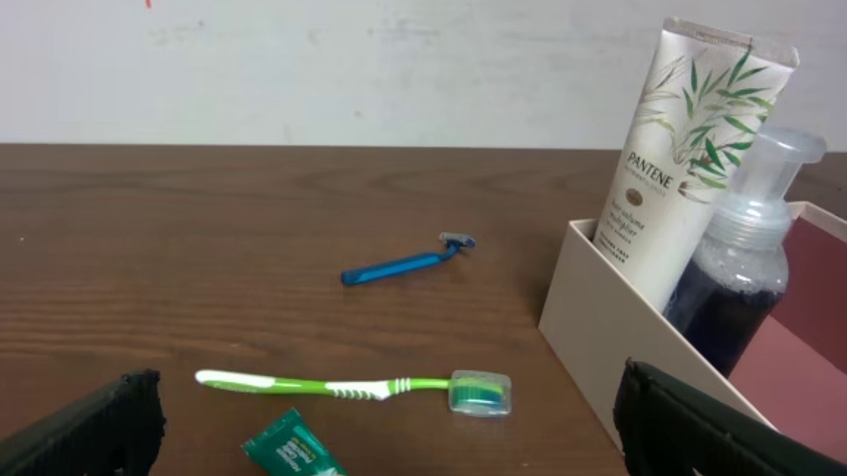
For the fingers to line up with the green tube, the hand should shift 4.9 centimeters to the left.
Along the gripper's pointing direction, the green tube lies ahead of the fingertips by 10.1 centimeters.
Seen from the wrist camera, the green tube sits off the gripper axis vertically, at 14.6 centimeters down.
